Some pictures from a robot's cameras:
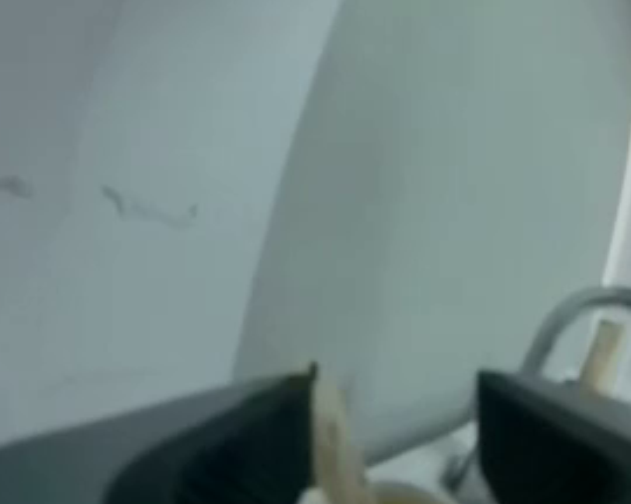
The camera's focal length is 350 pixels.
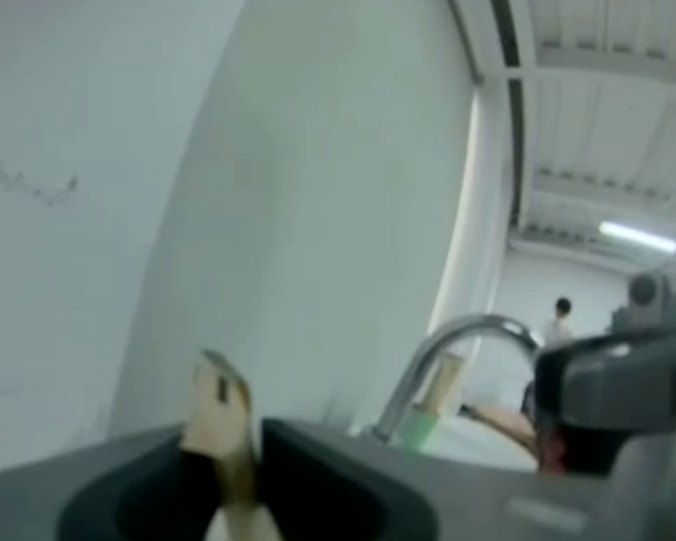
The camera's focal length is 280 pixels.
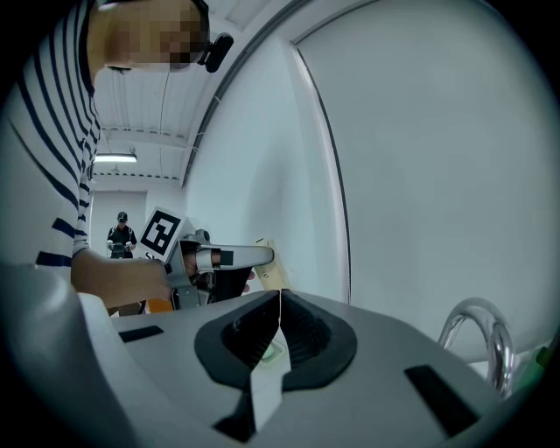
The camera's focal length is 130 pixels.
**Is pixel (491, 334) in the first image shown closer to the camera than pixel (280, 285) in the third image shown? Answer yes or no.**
no

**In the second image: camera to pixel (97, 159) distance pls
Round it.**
3 inches

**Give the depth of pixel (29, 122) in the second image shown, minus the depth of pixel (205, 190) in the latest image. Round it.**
-42 inches

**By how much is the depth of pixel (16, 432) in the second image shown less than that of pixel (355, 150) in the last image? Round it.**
12 inches

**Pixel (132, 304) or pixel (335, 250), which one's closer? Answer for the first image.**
pixel (132, 304)

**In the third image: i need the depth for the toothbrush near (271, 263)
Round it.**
8 inches

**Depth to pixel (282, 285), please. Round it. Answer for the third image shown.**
8 inches

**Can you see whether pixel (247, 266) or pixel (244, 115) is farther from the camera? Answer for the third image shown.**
pixel (244, 115)

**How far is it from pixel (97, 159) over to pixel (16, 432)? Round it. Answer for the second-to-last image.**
4 inches

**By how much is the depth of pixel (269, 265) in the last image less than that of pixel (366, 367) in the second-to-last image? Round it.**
25 inches

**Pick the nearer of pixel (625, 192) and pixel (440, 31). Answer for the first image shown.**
pixel (440, 31)

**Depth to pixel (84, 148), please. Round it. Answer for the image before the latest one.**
3 inches

